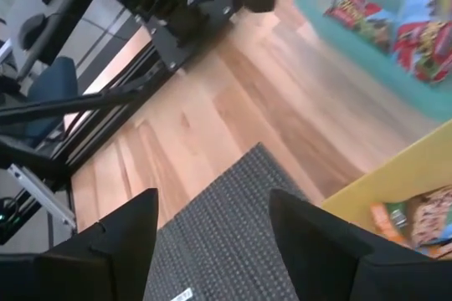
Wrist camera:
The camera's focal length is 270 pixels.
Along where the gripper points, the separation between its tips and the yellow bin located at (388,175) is 0.068 metres.
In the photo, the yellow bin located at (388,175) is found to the right of the gripper.
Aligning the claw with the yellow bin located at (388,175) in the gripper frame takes 0.124 metres right and 0.022 metres down.
